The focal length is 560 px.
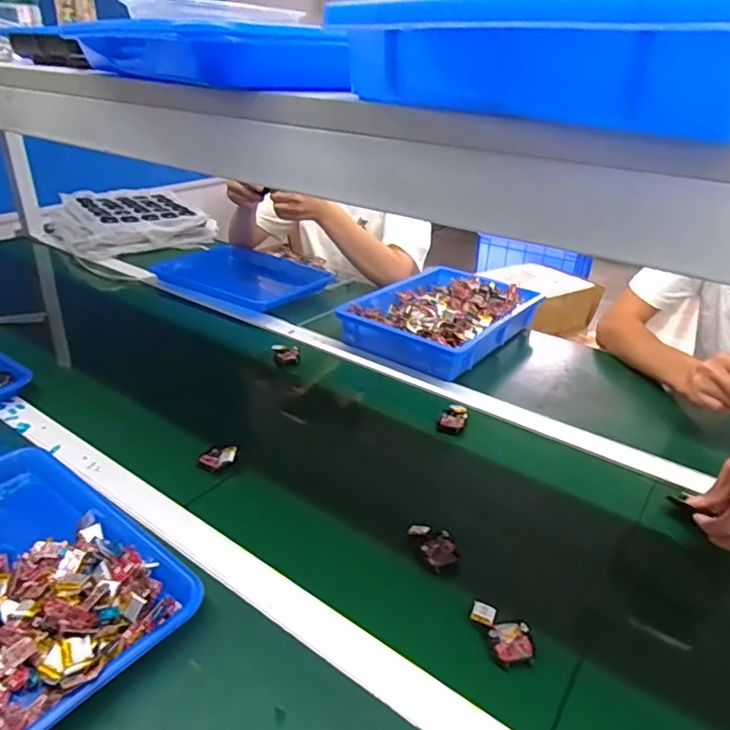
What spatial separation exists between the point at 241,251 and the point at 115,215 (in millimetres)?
329

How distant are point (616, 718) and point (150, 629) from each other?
598 millimetres

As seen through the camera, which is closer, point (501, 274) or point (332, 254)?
point (332, 254)

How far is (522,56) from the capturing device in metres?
0.233

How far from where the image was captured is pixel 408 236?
1192 millimetres

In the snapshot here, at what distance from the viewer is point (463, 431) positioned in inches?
29.59

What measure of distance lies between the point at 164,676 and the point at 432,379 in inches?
22.03

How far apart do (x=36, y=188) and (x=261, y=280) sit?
1.974 ft

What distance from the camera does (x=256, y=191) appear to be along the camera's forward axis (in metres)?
1.065

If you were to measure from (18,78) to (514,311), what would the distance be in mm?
756

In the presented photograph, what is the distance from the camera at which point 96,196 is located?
1409 mm

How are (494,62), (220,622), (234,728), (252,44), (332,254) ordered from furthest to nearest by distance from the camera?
(332,254)
(220,622)
(234,728)
(252,44)
(494,62)

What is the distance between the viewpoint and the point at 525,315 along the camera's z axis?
1.011m

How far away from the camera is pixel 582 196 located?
0.838ft

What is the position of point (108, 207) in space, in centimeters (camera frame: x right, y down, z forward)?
(-61.8, -38.0, 135.2)

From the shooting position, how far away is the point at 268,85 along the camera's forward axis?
0.335m

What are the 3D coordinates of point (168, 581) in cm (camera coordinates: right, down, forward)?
(-17.4, 19.2, 49.0)

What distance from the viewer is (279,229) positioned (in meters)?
1.341

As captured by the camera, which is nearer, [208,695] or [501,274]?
[208,695]

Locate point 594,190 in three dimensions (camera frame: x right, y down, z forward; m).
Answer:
(0.102, -0.077, 0.252)

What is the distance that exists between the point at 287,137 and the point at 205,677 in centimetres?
40.8

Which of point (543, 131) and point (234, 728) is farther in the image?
point (234, 728)

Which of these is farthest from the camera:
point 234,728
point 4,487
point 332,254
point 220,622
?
point 332,254
